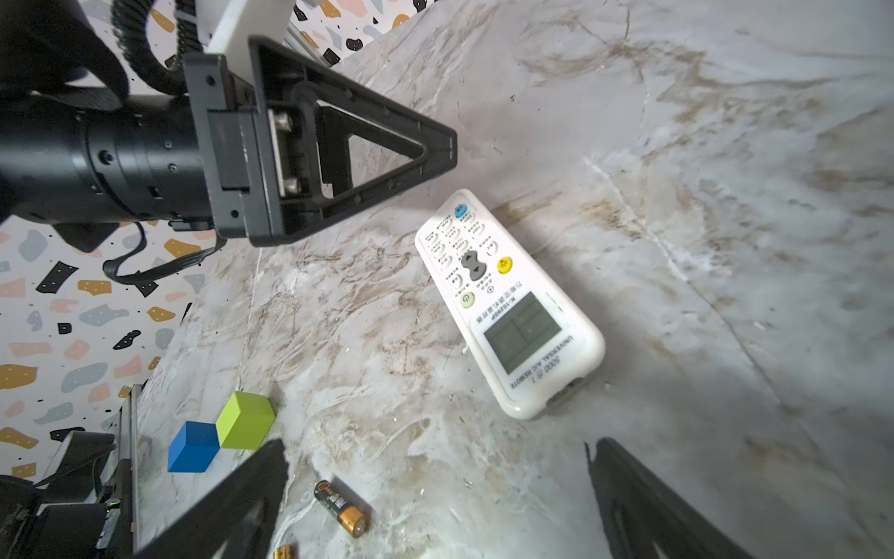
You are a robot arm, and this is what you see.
[request] The arm must reach the slim white rectangular remote control near <535, 342>, starting from the green block near <247, 418>; which direction across the image is that, left or right?
A: right
B: left
[reply] A: right
[request] If I pad the canvas so the green block near <247, 418> ends up centred, which side needs no padding, right or left?
A: left
B: right
[reply] B: right
